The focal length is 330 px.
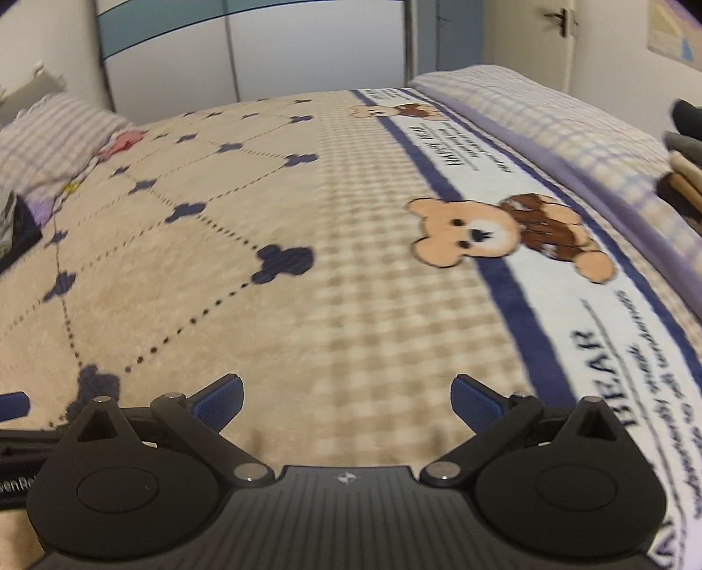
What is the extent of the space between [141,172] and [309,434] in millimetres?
684

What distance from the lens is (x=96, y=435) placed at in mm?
61

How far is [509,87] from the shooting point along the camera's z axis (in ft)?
2.355

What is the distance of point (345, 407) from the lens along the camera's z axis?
0.197 meters

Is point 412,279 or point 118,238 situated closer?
point 412,279

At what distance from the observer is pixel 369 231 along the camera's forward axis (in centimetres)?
32.5

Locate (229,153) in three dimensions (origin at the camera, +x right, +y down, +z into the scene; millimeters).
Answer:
(-234, -289, 580)

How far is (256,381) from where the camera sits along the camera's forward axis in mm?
213

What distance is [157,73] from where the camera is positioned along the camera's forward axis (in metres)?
1.203

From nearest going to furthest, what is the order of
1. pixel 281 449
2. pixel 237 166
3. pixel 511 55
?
pixel 281 449, pixel 237 166, pixel 511 55

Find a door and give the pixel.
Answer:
(557,39)

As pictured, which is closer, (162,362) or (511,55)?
(162,362)

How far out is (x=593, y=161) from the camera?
352mm

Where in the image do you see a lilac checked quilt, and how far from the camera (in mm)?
(548,127), 461 mm

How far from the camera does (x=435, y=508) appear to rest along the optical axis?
0.044 m

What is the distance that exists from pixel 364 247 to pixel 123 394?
0.824 ft

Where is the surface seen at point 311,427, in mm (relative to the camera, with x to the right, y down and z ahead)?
(-21, 80, 188)

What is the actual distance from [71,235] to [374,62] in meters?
1.549

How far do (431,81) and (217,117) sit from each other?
0.730 m
